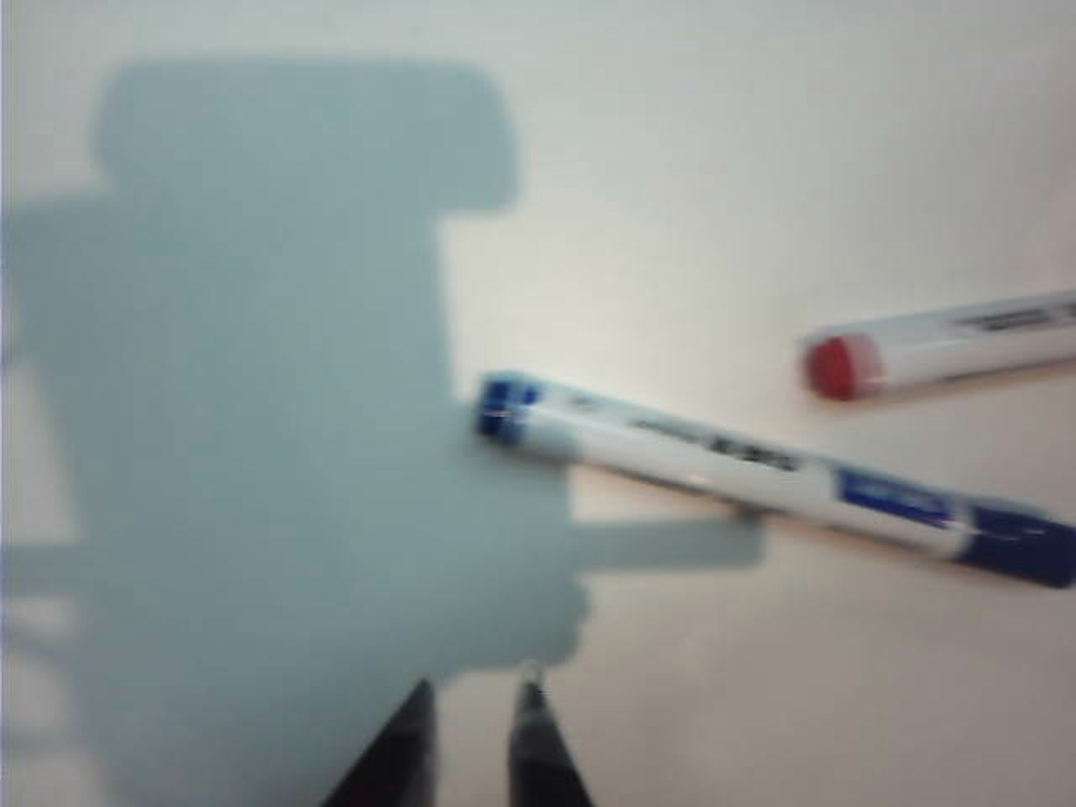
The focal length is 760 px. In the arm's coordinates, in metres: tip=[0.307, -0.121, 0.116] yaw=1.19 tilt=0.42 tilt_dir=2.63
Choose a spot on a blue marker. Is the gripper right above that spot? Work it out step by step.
Blue marker: pixel (757, 479)
Spot straight below the gripper: (492, 533)
Gap right in the image ≈ 0.057 m
Gap up in the image ≈ 0.016 m
Image right, in the arm's axes = (cos(yaw), sin(yaw)) = (cos(1.19), sin(1.19)) = (0.372, 0.928)
Image up, in the arm's axes = (-sin(yaw), cos(yaw)) = (-0.928, 0.372)
Move = gap right · image right + gap up · image up = 0.057 · (0.372, 0.928) + 0.016 · (-0.928, 0.372) = (0.006, 0.059) m
Target = tip + move = (0.307, -0.121) + (0.006, 0.059) = (0.313, -0.062) m
Length of the move = √(0.006² + 0.059²) = 0.059 m
Lined up (within 0.02 m)? 0.059 ≥ 0.02, so no
